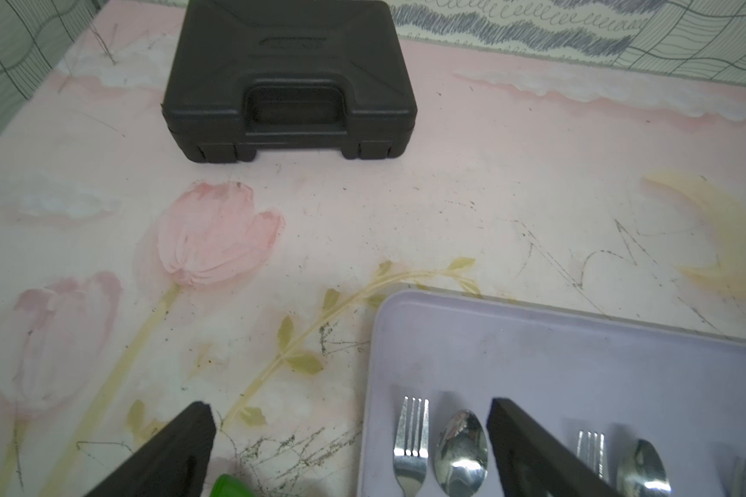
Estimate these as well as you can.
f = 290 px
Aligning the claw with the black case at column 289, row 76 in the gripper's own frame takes 5.9 centimetres left and 10.4 centimetres up.
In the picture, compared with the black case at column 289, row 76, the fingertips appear lower.
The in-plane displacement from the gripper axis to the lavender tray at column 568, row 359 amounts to 18.3 centimetres right and 9.7 centimetres down.
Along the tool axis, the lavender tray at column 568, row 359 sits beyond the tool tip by 11.7 centimetres.
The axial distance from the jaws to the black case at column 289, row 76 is 25.7 centimetres.
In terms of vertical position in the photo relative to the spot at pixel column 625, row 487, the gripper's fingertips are further up.
